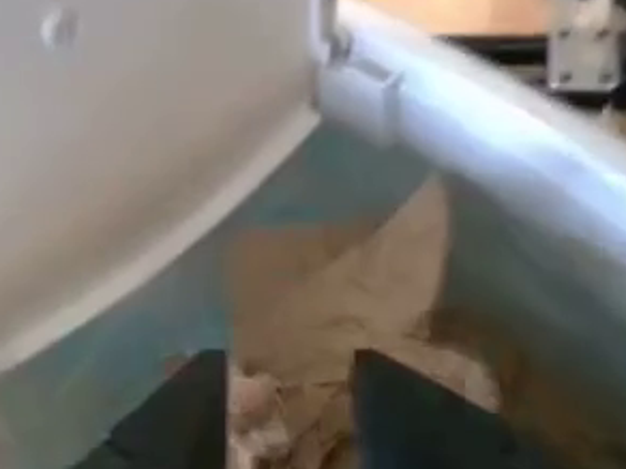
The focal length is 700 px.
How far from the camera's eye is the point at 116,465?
6.5 centimetres

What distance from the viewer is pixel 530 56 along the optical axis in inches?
24.79

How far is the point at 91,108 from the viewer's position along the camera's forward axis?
24.7 cm

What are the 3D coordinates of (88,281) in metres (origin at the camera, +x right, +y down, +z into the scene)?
(-0.091, 0.019, 0.272)

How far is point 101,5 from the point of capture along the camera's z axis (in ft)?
0.763

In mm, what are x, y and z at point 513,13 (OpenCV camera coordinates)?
(183, -205, 678)

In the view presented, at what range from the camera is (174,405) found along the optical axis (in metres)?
0.081

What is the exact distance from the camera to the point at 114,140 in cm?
25.9

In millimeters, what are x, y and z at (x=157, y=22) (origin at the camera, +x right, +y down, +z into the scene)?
(-57, -77, 251)

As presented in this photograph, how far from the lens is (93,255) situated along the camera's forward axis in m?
0.272

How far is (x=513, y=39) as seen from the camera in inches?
25.26

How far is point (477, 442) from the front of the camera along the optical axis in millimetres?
74
